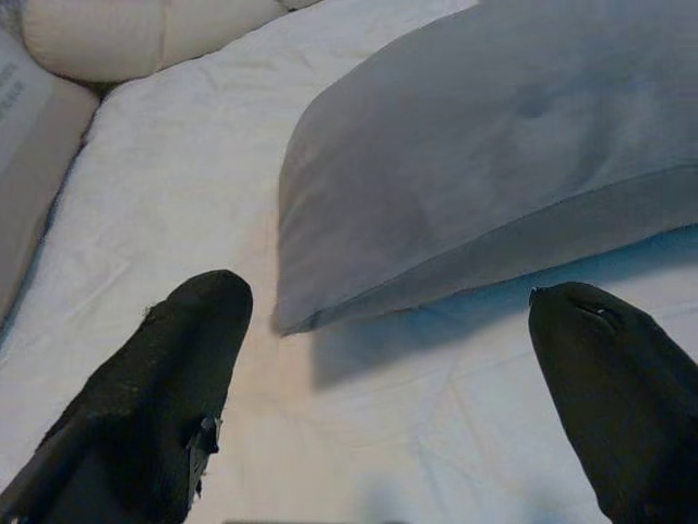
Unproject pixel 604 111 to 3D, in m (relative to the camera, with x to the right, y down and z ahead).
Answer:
(0.121, -0.074, 0.218)

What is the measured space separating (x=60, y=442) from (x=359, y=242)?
0.186m

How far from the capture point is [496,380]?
27.9cm

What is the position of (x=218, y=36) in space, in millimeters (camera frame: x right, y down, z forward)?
(-286, -482, 949)

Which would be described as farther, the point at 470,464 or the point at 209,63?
the point at 209,63

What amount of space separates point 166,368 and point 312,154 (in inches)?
8.61

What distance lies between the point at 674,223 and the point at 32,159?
2.434 feet

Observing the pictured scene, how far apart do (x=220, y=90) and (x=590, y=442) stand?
2.706ft

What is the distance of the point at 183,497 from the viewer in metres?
0.072

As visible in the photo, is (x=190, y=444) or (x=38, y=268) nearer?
(x=190, y=444)

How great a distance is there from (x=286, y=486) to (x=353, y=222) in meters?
0.163

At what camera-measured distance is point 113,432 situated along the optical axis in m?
0.057

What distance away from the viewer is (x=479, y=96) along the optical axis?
23.0 cm

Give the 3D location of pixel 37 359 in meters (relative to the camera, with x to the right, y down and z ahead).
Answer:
(-0.289, 0.086, 0.412)

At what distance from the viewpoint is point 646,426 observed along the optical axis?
6.5 cm

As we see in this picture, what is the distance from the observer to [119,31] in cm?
90.7

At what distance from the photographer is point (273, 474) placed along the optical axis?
0.277 metres

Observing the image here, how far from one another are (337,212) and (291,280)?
45 millimetres

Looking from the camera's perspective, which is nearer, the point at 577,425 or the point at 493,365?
the point at 577,425

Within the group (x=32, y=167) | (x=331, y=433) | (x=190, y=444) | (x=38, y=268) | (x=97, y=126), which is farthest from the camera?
(x=97, y=126)

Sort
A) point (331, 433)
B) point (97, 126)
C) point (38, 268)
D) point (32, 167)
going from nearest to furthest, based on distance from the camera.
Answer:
point (331, 433) → point (38, 268) → point (32, 167) → point (97, 126)

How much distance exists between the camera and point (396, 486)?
0.832 feet

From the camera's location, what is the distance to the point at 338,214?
24.2 cm
